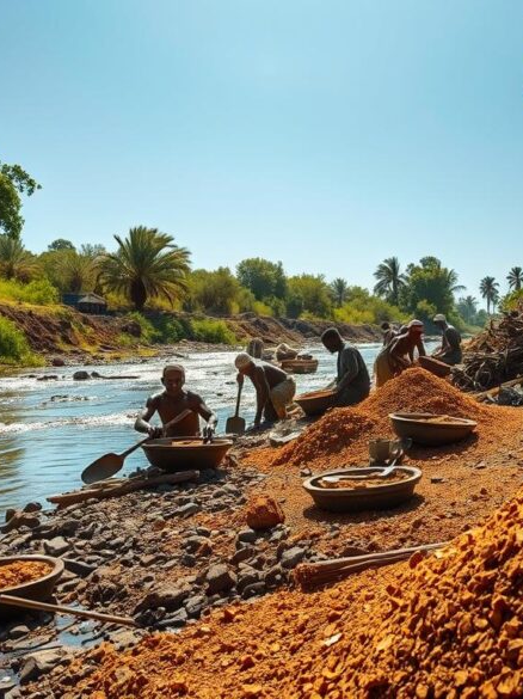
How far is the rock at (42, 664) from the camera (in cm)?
282.8
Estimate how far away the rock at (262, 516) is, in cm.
420.7
